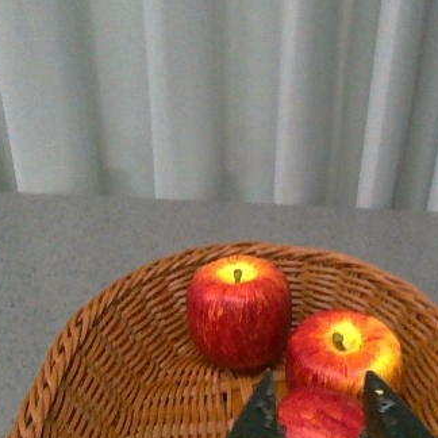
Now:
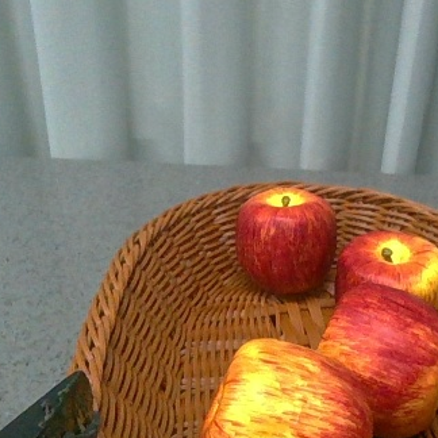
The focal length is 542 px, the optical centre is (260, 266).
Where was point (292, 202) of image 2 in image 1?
[244, 275]
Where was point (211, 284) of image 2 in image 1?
[164, 355]
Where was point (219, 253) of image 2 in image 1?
[174, 320]
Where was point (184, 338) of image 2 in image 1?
[130, 422]
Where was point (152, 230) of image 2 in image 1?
[97, 307]
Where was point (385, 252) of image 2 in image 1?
[336, 337]
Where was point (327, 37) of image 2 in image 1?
[298, 72]
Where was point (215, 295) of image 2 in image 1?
[168, 367]
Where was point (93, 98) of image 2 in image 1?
[60, 132]
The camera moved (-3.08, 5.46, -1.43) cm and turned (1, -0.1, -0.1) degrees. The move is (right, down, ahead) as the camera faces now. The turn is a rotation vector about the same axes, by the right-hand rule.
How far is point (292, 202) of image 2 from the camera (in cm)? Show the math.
Same point in image 1: (244, 275)
Lens distortion: small
Without the rotation = (244, 275) rotated by (-1, 0.1, 0.1) degrees = (245, 284)
Shift in y = 284 - 202 = 82 px
Pixels from centre = 284 - 266 = 18 px
Depth = (focal length * move down - pixels from centre * move ahead) / shift = (542 * 5.46 - 18 * (-1.43)) / 82 = (2959.32 - (-25.74)) / 82 = 2985.06 / 82 = 36.4 cm
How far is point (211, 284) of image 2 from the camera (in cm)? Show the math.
Same point in image 1: (164, 355)
Lens distortion: small
Without the rotation = (164, 355) rotated by (-1, 0.1, 0.1) degrees = (165, 365)
Shift in y = 365 - 284 = 81 px
Pixels from centre = 365 - 266 = 99 px
Depth = (focal length * move down - pixels from centre * move ahead) / shift = (542 * 5.46 - 99 * (-1.43)) / 81 = (2959.32 - (-141.57)) / 81 = 3100.89 / 81 = 38.3 cm
